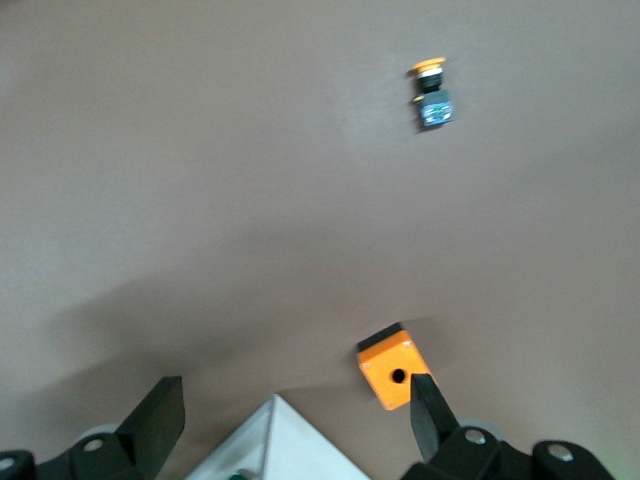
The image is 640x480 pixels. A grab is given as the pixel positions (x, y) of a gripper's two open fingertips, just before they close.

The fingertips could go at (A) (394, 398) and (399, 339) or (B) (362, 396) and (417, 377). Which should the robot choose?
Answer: B

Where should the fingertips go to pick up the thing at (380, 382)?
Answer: [[362, 376], [425, 352]]

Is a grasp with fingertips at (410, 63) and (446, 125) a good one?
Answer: Yes

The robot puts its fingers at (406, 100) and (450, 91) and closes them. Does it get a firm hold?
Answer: Yes

